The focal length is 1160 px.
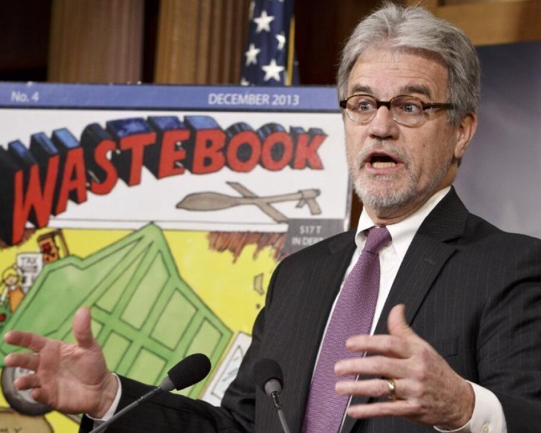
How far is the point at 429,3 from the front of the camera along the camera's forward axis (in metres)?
4.88

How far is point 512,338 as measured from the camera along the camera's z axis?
80.2 inches

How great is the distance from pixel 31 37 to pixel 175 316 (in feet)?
10.5

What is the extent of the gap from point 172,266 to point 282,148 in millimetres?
487

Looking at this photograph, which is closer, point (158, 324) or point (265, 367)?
point (265, 367)

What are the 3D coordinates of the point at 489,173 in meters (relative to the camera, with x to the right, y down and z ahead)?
(0.86, -0.17, 4.58)

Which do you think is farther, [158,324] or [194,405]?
[158,324]

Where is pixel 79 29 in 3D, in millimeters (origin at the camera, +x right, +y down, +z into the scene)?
(-910, -889, 5505)

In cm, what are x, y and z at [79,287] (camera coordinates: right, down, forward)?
(-59, 22, 355)

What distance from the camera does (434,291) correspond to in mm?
2188

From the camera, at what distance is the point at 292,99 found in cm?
356

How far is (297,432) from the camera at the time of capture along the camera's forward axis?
222cm

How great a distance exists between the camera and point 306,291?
8.02ft

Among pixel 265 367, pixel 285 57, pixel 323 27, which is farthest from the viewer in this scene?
pixel 323 27

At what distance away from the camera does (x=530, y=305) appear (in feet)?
6.84

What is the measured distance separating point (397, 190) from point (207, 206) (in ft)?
4.28

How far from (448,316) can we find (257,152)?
4.94 ft

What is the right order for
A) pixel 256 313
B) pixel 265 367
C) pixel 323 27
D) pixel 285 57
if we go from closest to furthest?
pixel 265 367 < pixel 256 313 < pixel 285 57 < pixel 323 27

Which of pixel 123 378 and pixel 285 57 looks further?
pixel 285 57

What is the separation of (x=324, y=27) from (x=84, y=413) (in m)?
3.40

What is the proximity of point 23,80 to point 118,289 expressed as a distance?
3.56 meters

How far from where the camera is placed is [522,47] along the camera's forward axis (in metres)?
4.61

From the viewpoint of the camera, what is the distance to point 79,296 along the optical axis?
11.6 feet
